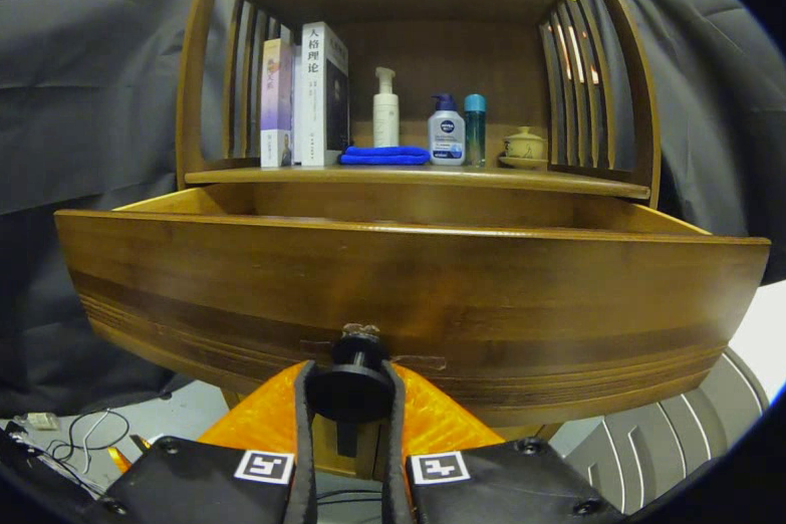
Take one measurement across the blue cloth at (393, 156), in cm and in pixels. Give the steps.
True span ≈ 13.5 cm
Edges: (341, 156), (429, 156)
Span in pixels = 429 − 341 = 88 px
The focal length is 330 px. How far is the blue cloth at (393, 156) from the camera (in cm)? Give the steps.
Depth = focal length × true span / span in pixels = 330 × 13.5 / 88 = 50.6 cm
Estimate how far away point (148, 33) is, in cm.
69.8
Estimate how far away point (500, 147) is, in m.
0.59
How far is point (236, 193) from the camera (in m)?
0.41
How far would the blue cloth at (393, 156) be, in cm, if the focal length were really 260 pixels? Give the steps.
Depth = focal length × true span / span in pixels = 260 × 13.5 / 88 = 39.9 cm
